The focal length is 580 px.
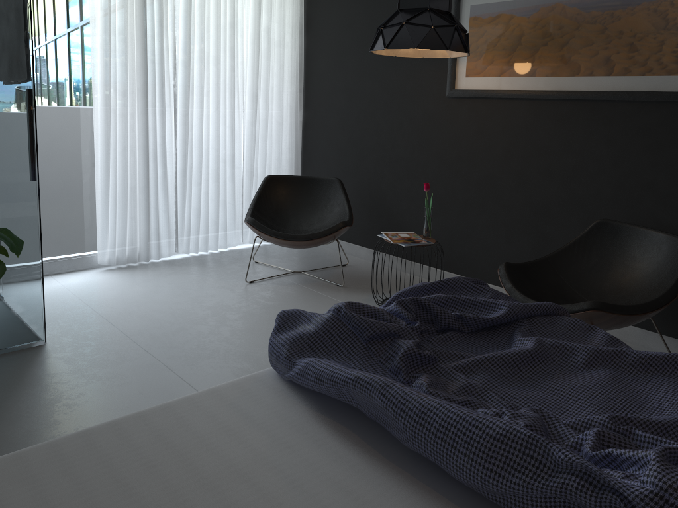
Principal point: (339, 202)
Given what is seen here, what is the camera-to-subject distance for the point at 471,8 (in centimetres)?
385

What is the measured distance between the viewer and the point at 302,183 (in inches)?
182

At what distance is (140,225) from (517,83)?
288 cm

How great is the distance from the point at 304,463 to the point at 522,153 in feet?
9.12

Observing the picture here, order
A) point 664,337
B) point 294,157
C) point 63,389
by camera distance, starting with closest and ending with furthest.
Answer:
1. point 63,389
2. point 664,337
3. point 294,157

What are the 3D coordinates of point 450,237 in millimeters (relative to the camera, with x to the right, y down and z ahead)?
(791, 250, 4145)

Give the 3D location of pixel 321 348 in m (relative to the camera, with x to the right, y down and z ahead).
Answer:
(-0.05, 0.42, 1.69)

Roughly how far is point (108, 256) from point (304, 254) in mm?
1529

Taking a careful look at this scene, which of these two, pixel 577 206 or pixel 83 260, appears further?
pixel 83 260

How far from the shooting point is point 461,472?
1.19 metres

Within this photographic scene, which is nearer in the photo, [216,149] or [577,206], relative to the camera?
[577,206]

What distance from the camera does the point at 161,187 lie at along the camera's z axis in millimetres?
4470

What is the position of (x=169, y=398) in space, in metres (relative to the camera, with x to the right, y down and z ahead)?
(-0.72, 0.83, 2.47)

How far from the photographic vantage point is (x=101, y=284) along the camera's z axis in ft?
12.9

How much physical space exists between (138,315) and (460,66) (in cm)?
260

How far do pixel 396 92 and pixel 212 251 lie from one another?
6.54 ft

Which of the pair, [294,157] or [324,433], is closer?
[324,433]

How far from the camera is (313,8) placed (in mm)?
5040

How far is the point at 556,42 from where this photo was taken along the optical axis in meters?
3.44

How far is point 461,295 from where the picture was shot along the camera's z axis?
6.82 ft

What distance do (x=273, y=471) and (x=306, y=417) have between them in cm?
24

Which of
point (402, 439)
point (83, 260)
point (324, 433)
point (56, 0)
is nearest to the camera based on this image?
point (402, 439)

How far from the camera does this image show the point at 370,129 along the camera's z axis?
465 cm
